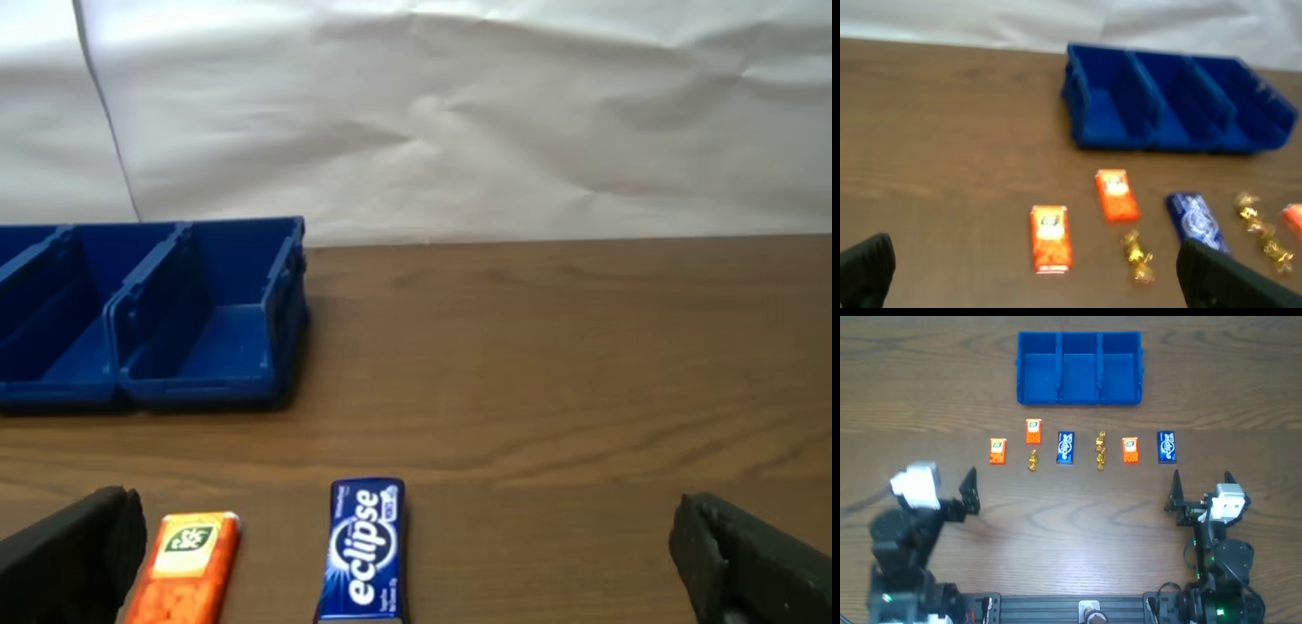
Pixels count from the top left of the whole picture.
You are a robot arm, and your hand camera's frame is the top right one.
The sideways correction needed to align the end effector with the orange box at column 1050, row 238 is 1.2 centimeters to the right.
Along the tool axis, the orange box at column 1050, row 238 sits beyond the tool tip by 15.7 centimeters.
